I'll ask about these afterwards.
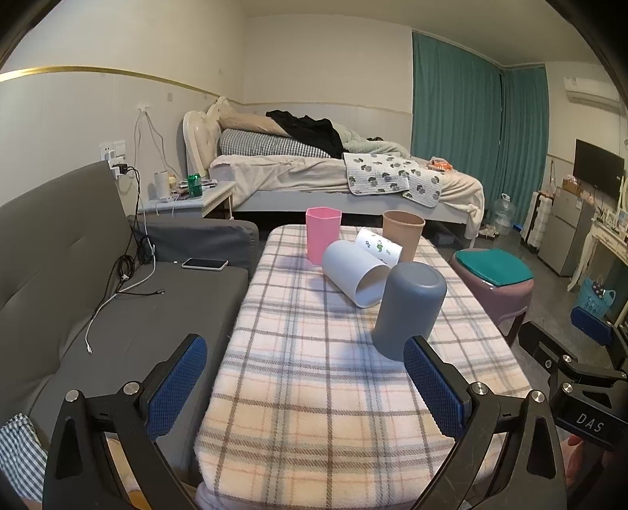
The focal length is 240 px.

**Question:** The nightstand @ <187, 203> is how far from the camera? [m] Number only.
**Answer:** 0.961

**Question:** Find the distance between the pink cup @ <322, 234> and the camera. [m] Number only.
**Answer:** 0.419

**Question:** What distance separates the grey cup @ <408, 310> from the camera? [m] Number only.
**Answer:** 0.226

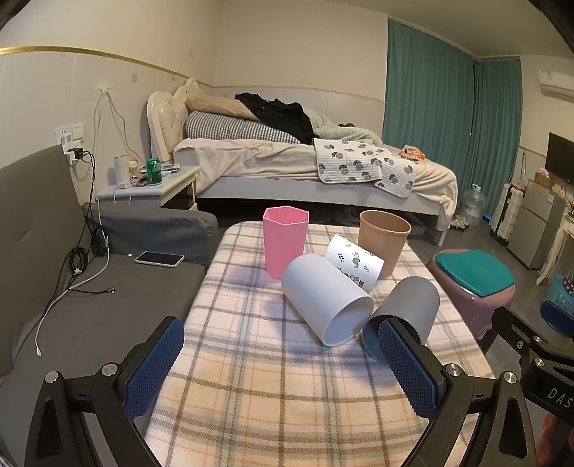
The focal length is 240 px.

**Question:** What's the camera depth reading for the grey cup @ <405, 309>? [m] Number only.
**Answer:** 0.208

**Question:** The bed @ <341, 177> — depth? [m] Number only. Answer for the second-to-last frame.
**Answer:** 1.472

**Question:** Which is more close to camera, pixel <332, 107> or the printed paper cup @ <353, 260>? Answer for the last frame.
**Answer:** printed paper cup @ <353, 260>

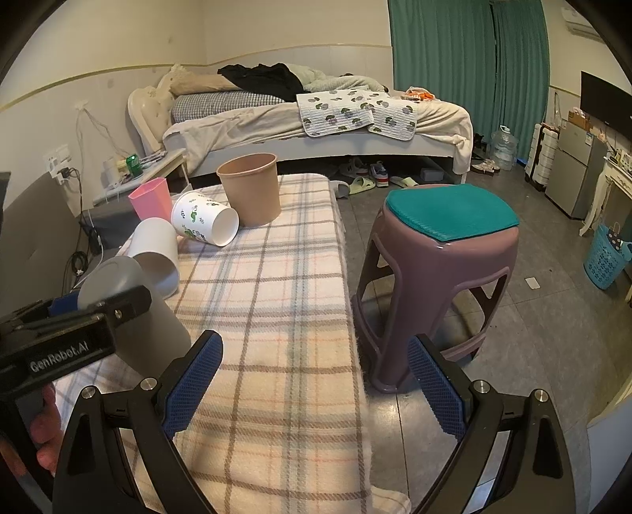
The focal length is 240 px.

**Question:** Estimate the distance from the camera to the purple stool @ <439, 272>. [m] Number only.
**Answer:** 0.372

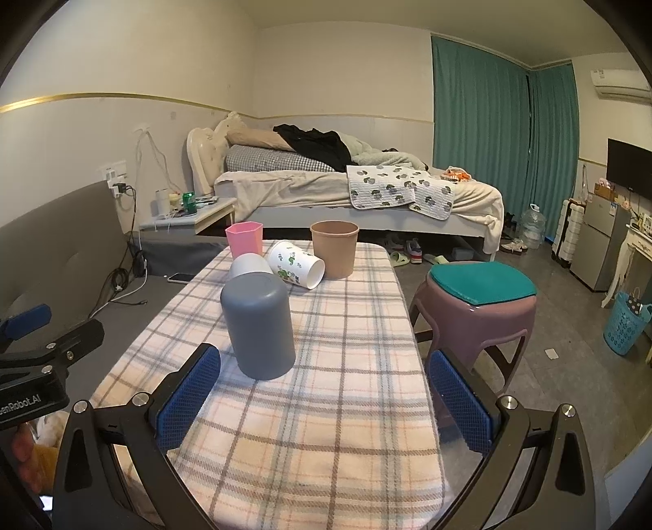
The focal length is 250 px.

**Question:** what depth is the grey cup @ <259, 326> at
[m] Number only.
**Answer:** 0.222

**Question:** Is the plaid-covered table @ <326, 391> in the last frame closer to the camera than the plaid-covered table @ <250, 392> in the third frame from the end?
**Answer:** no

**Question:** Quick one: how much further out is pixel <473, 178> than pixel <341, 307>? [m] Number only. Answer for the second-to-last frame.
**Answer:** 1.412

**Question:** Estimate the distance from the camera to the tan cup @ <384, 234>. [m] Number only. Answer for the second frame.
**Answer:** 0.332

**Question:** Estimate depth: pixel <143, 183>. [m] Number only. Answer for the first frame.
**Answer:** 0.973

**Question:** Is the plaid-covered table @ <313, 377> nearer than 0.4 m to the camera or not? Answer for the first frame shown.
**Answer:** yes

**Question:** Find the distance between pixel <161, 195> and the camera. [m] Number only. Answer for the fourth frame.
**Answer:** 1.070

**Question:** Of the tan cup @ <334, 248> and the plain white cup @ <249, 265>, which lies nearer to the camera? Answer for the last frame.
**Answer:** plain white cup

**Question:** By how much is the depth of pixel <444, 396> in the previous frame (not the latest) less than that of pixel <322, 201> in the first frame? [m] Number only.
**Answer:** 1.429

